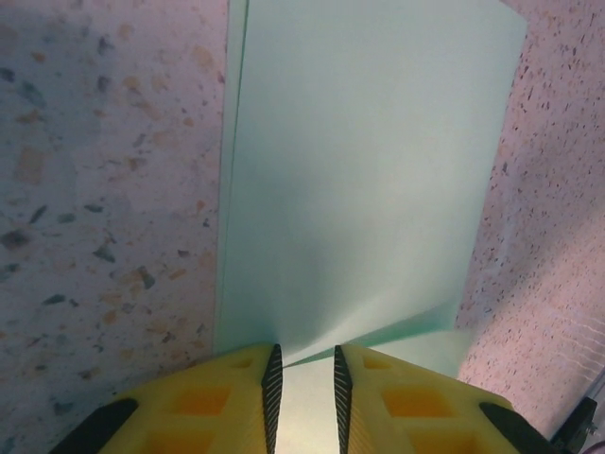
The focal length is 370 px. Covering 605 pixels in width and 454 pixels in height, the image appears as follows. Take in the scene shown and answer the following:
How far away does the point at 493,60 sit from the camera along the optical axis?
0.116m

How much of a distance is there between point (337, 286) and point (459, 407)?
0.152ft

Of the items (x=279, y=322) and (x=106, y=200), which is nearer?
(x=106, y=200)

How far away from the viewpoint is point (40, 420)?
0.211 ft

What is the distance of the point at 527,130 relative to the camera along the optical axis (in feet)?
0.467

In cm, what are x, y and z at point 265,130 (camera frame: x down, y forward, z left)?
(-1.9, 7.5, 0.8)

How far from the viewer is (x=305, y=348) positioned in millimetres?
101

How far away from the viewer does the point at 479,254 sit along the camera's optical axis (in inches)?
5.82

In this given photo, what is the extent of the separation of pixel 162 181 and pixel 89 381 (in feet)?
0.130

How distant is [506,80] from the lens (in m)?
0.124

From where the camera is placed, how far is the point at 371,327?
0.382 ft

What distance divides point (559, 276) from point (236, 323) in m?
0.216

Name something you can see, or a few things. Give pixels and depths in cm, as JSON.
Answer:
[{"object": "tabletop", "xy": [105, 189], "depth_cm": 6.0}]

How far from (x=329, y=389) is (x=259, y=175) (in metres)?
0.072

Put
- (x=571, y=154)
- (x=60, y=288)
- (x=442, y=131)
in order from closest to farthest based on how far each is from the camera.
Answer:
1. (x=60, y=288)
2. (x=442, y=131)
3. (x=571, y=154)

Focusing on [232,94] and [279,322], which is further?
[279,322]

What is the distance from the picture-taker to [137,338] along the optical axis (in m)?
0.071

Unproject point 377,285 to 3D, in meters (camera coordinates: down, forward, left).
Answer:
(0.018, 0.112, -0.023)
